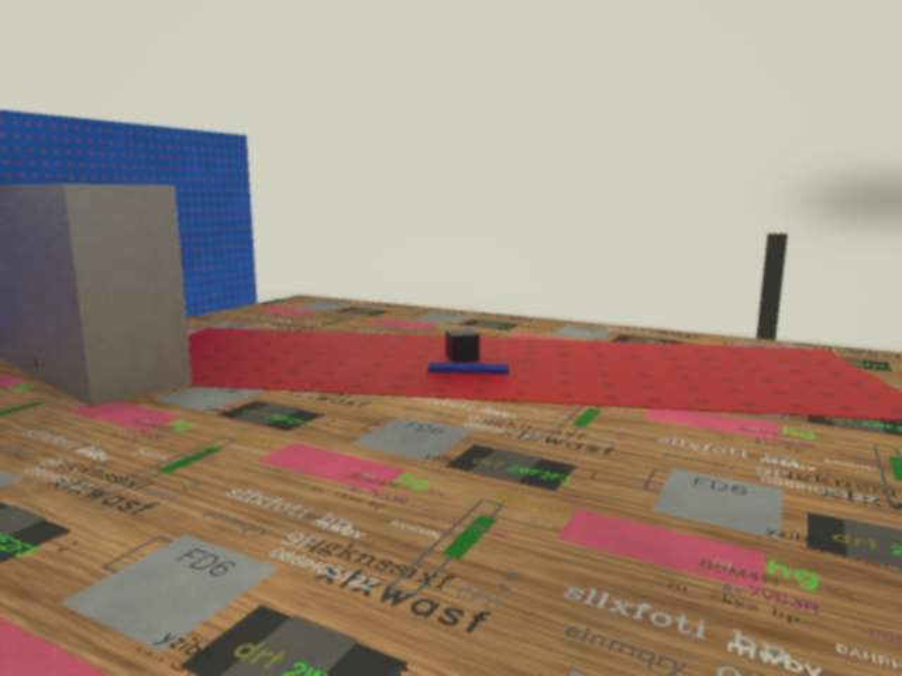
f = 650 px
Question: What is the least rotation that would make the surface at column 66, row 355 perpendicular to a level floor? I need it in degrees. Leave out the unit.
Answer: 0

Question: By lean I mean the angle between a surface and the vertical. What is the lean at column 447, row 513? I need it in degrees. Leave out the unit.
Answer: 90

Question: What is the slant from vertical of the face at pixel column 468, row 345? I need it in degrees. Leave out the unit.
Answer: 0

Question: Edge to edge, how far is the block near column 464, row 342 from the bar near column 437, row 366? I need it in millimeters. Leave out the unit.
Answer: 18

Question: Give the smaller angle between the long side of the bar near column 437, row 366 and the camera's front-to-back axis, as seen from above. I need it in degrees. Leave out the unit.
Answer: 86

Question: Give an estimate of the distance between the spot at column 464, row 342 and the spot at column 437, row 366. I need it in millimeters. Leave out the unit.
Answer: 44

